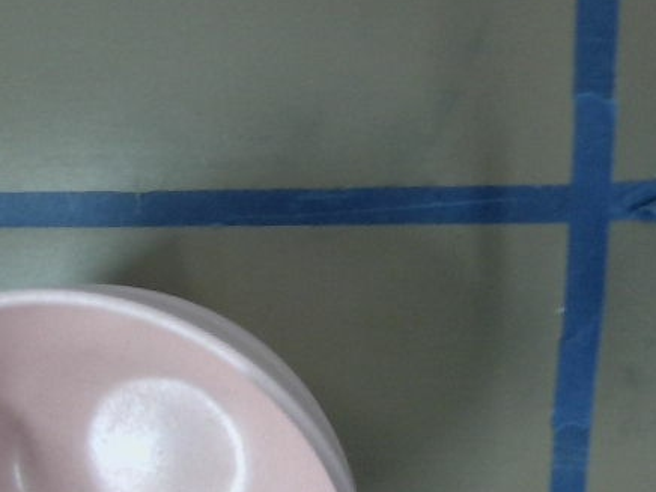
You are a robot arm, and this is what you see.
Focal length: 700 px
**Question:** Camera-to-pixel <188, 71> range in mm?
**Answer:** 181 mm

**Question:** How much distance separates the camera from pixel <62, 336> in mm?
**Answer:** 176 mm

**Question:** What's the depth to pixel <420, 285> in mm?
**Answer:** 186 mm

**Question:** How far off is pixel <188, 71> from pixel <521, 456> in mm?
**Answer:** 137 mm

